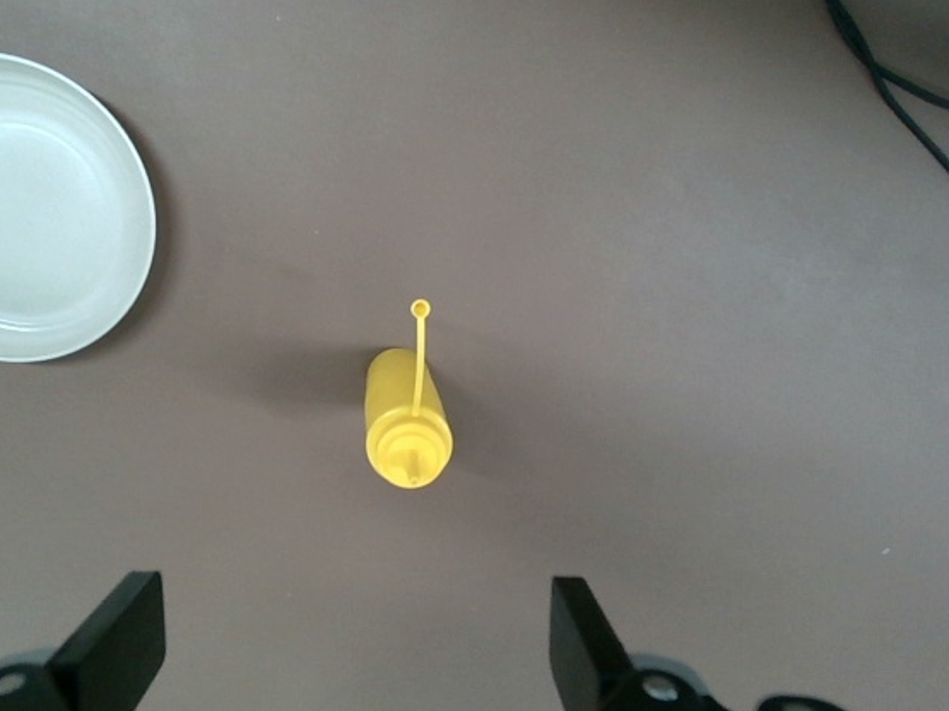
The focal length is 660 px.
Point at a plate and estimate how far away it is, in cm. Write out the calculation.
Position in the image: (4, 202)
Edges: (5, 55), (5, 359)
Apparent size = 359 − 55 = 304 px
Actual size ≈ 19.9 cm
Distance from the camera = focal length × actual size ÷ apparent size = 660 × 19.9 ÷ 304 = 43.2 cm
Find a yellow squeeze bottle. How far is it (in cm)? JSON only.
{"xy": [404, 411], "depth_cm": 36.7}
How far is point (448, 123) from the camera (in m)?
0.46
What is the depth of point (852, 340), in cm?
51.4
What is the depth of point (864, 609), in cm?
57.5
